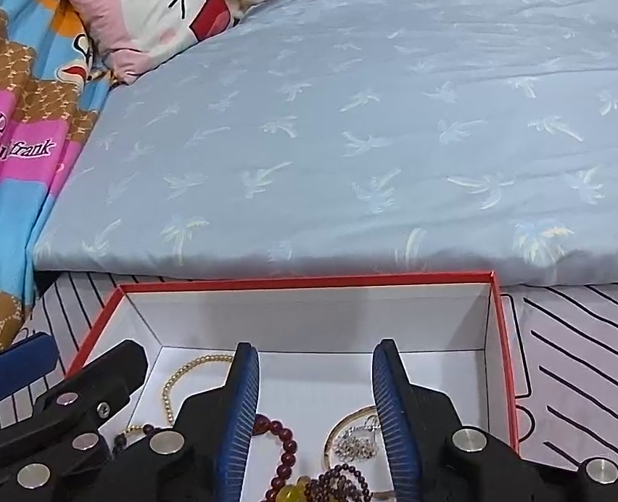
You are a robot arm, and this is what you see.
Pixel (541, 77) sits 422 mm from the camera.
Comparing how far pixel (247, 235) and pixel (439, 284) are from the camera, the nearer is pixel (439, 284).
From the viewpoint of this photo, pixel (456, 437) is 77 mm away.
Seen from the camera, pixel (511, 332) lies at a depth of 250 mm.
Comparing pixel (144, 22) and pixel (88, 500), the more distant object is pixel (144, 22).
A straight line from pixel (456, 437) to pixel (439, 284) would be 151 mm long.
